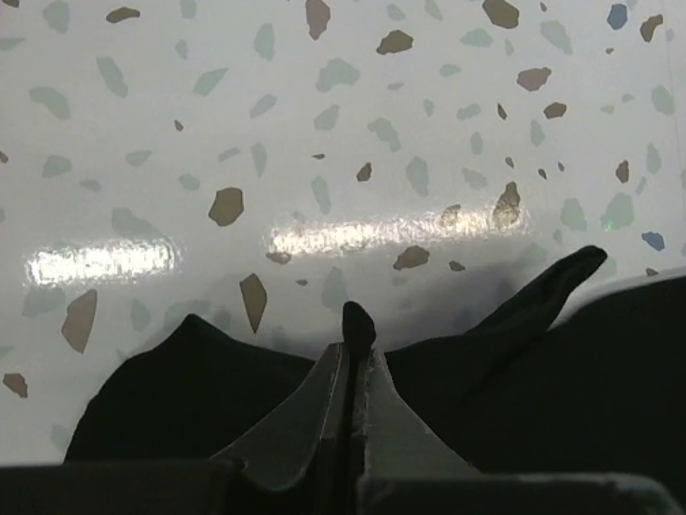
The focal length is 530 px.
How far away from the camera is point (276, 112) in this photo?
253 millimetres

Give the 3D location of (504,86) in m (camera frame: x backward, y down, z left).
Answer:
(-0.272, -0.089, -0.084)

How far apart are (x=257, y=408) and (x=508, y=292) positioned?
136 mm

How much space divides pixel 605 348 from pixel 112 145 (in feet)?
0.854

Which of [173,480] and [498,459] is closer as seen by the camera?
[173,480]

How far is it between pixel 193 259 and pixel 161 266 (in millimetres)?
14

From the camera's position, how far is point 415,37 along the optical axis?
26.5 centimetres

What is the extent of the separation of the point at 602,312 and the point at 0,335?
28.6 centimetres

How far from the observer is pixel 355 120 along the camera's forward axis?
0.851 feet

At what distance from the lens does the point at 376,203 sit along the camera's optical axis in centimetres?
25.9

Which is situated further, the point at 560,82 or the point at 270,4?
the point at 560,82

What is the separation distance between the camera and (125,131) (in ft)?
0.796

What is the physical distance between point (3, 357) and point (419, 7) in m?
0.250

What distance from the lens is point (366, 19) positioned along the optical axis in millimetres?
262

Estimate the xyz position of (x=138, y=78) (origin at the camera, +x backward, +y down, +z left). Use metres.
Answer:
(-0.244, -0.080, 0.091)

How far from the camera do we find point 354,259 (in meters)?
0.257

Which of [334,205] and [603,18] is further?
[603,18]

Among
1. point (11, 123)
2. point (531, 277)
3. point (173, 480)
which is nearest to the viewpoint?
point (173, 480)

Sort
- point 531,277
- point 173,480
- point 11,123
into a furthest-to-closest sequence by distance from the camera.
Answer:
point 531,277, point 11,123, point 173,480

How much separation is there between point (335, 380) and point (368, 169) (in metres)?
0.163

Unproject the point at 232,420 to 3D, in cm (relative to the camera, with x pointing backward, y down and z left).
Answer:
(-24.3, 7.4, 5.0)

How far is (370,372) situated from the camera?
117 millimetres

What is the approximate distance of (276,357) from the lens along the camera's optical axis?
0.814 feet
